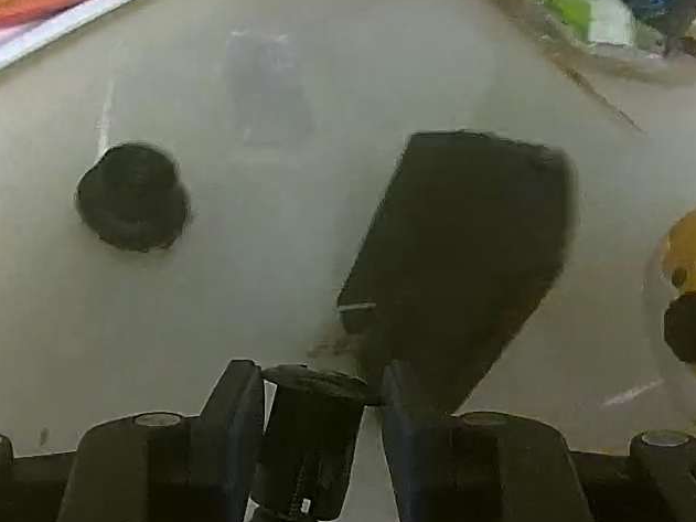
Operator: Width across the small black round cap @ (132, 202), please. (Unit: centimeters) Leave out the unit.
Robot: 3.9
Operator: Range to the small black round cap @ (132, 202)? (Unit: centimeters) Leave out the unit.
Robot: 27.8
